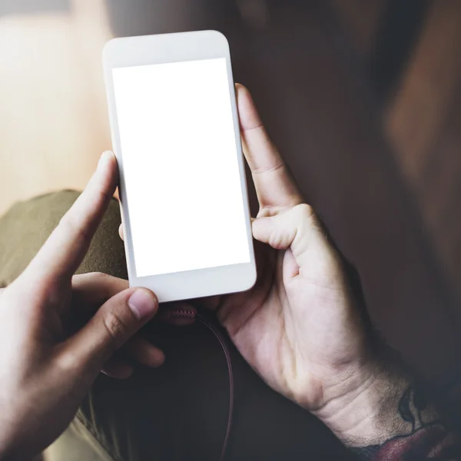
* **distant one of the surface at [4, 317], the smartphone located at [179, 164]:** the smartphone located at [179, 164]
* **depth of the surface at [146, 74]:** 33.8 centimetres
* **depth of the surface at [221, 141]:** 34.8 centimetres
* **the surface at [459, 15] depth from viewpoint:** 40.0 centimetres
